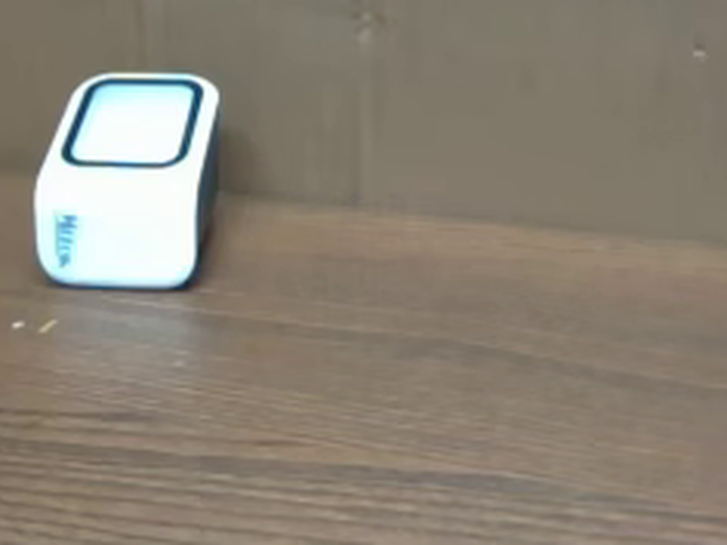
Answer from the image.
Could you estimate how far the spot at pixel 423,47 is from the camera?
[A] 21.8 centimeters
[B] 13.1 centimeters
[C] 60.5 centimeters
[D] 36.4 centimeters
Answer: C
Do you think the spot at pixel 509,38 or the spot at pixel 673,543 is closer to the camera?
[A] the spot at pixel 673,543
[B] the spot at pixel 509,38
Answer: A
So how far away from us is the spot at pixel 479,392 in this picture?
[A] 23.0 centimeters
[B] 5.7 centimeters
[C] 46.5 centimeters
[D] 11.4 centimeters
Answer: C
